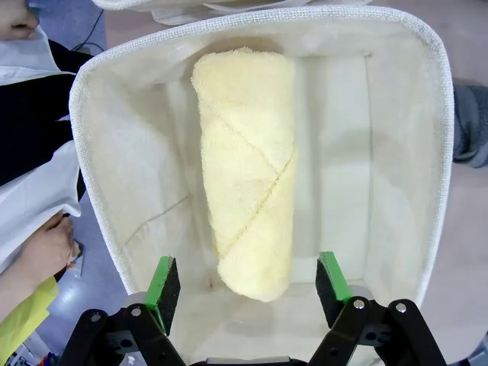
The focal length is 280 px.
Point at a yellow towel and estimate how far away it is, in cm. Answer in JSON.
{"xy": [245, 87], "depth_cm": 18.7}
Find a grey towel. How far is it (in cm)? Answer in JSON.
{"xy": [470, 152], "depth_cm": 18.0}
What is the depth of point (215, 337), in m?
0.263
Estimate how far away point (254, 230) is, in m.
0.230
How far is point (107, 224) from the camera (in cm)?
16.9
